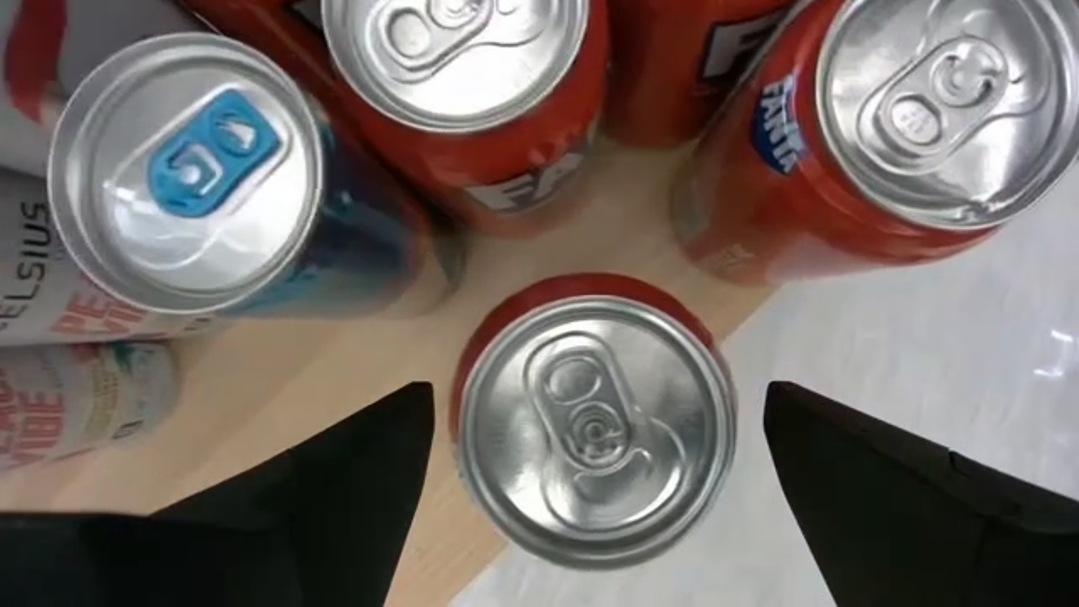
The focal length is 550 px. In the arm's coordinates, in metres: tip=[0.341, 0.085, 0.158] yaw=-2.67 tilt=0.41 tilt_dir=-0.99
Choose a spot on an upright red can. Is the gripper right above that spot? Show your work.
Upright red can: at (589, 420)
Where the gripper would land: (594, 403)
Offset right in the image ≈ -0.002 m
Offset up in the image ≈ -0.001 m
Image right, in the arm's axes = (cos(yaw), sin(yaw)) = (cos(-2.67), sin(-2.67)) = (-0.891, -0.454)
Image up, in the arm's axes = (-sin(yaw), cos(yaw)) = (0.454, -0.891)
Move = offset right × image right + offset up × image up = -0.002 × (-0.891, -0.454) + (-0.001) × (0.454, -0.891) = (0.001, 0.002) m
Target = tip + move = (0.341, 0.085) + (0.001, 0.002) = (0.342, 0.087) m
Distance to move = √(0.001² + 0.002²) = 0.002 m
Lined up (within 0.02 m)? 0.002 < 0.02, so yes
